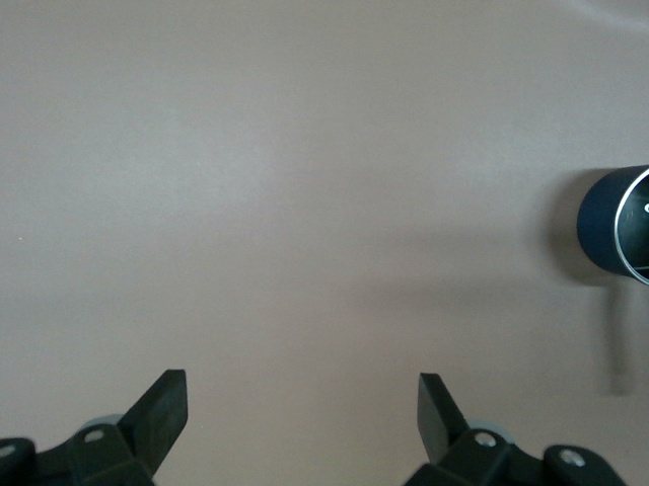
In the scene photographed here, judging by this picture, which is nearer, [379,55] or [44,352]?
[379,55]

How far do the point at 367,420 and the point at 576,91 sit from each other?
0.578 m

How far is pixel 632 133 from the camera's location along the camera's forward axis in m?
0.566

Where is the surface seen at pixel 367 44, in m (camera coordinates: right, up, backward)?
(0.056, 0.287, -0.550)

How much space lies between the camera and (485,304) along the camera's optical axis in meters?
0.592

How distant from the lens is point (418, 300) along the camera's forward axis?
1.936 ft

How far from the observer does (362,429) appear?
2.008 ft

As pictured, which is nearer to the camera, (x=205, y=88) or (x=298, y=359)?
(x=205, y=88)

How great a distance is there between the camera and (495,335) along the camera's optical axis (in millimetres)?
597

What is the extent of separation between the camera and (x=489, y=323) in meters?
0.595

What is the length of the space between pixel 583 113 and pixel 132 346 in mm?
753

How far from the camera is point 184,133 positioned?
561 millimetres

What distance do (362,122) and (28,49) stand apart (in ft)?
1.569

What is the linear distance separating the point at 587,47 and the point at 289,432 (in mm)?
720

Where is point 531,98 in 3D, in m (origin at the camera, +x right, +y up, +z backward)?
(0.293, 0.214, -0.560)

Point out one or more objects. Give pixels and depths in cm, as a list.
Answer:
- table (302,411): 60.8 cm

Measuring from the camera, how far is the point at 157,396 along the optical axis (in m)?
0.127
